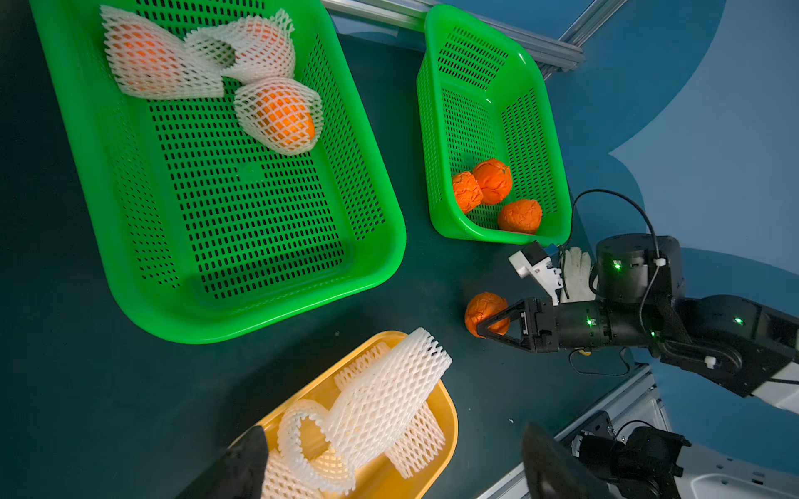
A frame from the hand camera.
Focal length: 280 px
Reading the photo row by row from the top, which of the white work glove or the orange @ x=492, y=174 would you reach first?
the orange
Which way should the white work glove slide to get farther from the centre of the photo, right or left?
right
